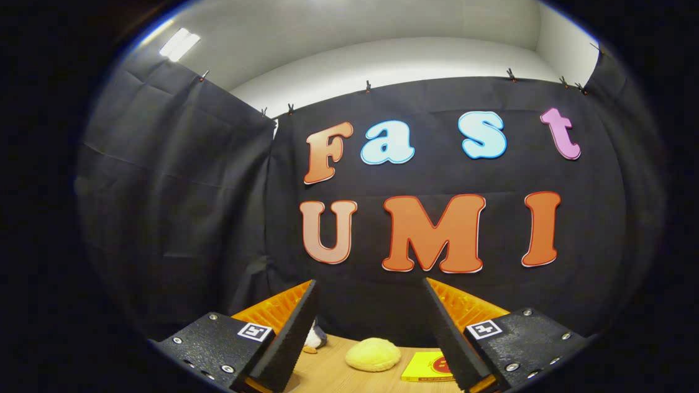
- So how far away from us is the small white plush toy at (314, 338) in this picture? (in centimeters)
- Approximately 53.4 centimeters
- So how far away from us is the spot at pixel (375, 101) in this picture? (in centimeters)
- Approximately 96.8 centimeters
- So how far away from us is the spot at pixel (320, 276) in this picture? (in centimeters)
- Approximately 87.4 centimeters
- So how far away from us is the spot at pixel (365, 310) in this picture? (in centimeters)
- Approximately 71.5 centimeters
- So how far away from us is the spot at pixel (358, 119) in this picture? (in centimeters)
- Approximately 98.8 centimeters
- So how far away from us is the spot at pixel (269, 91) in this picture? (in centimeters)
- Approximately 190.4 centimeters
